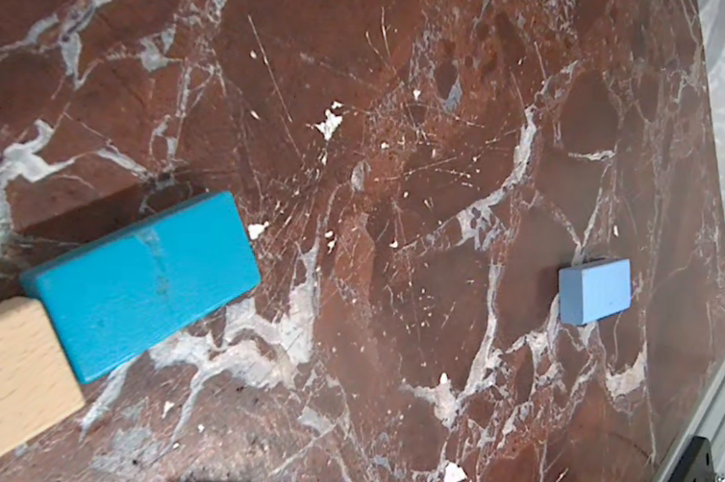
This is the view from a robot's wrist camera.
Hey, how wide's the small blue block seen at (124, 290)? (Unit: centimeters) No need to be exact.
3 centimeters
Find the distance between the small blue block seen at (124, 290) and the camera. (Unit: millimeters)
173 millimeters
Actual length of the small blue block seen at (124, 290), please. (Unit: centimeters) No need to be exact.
6 centimeters
